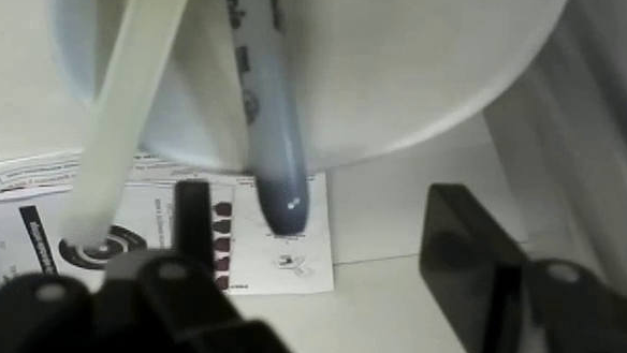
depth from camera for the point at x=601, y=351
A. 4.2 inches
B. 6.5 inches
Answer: A. 4.2 inches
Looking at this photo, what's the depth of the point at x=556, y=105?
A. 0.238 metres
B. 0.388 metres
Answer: A. 0.238 metres
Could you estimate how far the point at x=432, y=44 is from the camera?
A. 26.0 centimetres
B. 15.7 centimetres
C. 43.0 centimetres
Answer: B. 15.7 centimetres
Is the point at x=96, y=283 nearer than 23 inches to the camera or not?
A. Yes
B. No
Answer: A. Yes
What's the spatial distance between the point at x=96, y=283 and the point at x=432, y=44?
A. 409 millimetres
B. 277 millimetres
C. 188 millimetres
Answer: B. 277 millimetres
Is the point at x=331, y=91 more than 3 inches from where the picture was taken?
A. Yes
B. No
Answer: A. Yes
